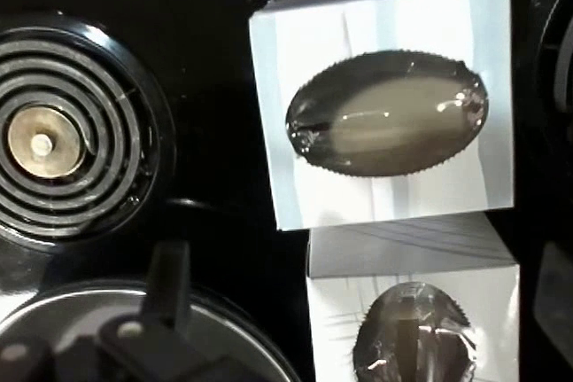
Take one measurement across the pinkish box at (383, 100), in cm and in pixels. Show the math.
Actual size ≈ 11.9 cm
Edge pixels: (262, 114), (510, 87)
Apparent size = √((510 - 262)² + (114 - 87)²) = 249 px
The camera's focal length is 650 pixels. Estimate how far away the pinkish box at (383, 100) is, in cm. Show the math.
Distance = focal length × actual size / apparent size = 650 × 11.9 / 249 = 31.1 cm
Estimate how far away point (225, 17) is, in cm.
43.4
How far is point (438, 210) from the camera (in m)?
0.334
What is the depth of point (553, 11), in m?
0.408
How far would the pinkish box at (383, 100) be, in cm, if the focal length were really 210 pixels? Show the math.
Distance = focal length × actual size / apparent size = 210 × 11.9 / 249 = 10.0 cm
